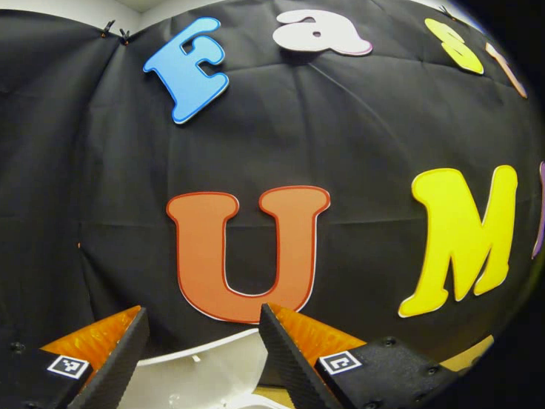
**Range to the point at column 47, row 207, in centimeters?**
34.8 cm

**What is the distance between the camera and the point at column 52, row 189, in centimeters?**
36.6 cm

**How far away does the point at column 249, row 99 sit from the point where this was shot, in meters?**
0.445 m

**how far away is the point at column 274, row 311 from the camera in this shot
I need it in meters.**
0.134 m

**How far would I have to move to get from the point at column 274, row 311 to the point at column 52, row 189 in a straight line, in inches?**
22.1 in

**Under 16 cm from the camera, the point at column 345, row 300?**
No

